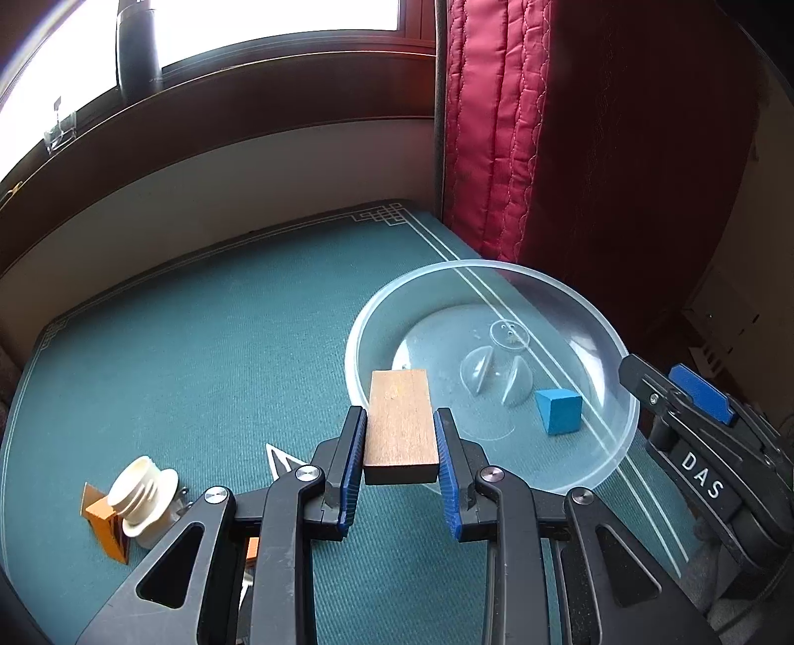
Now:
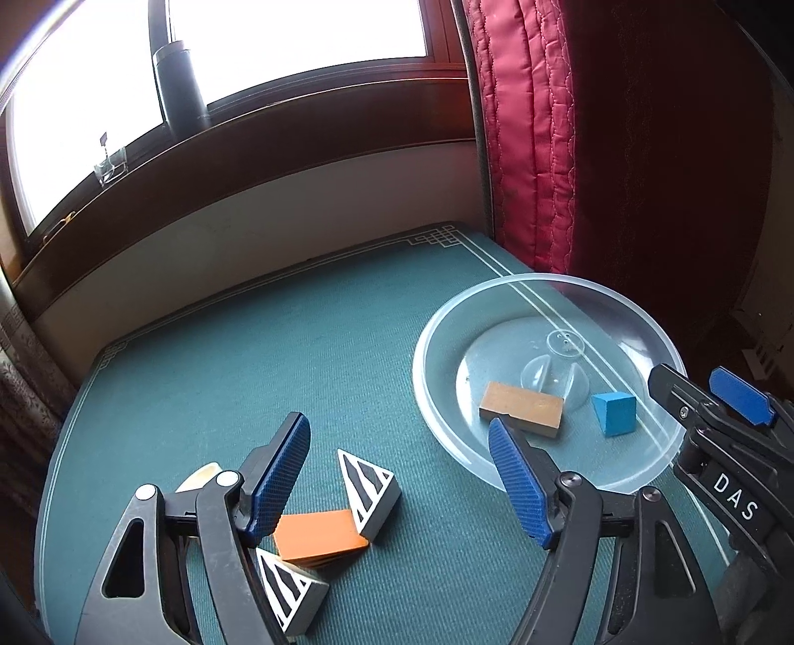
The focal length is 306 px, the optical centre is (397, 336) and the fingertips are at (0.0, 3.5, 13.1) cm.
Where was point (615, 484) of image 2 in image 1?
[555, 484]
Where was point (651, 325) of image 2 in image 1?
[601, 322]
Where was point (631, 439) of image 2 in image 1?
[576, 439]
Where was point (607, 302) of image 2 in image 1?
[557, 295]
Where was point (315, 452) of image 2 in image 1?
[245, 443]
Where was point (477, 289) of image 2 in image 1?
[420, 272]
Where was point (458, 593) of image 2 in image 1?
[397, 594]
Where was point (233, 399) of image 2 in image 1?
[172, 382]
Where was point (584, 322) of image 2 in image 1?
[530, 314]
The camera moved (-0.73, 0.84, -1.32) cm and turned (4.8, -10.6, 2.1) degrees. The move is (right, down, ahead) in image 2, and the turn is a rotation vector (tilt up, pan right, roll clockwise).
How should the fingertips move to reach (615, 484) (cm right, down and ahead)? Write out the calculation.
Match in image 1: (555, 484)
Lens distortion: too large to triangulate
Depth ≈ 12.3 cm
Right of the camera ≈ 12.1 cm
Down from the camera ≈ 8.3 cm
From the fingertips = (right, down, depth) - fingertips = (12.1, 8.3, 12.3) - (0.0, 3.5, 13.1) = (12.1, 4.8, -0.8) cm
Between the fingers? no
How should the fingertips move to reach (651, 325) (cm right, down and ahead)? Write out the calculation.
Match in image 1: (601, 322)
Lens distortion: too large to triangulate
Depth ≈ 20.6 cm
Right of the camera ≈ 23.1 cm
Down from the camera ≈ -1.0 cm
From the fingertips = (right, down, depth) - fingertips = (23.1, -1.0, 20.6) - (0.0, 3.5, 13.1) = (23.1, -4.5, 7.5) cm
Between the fingers? no
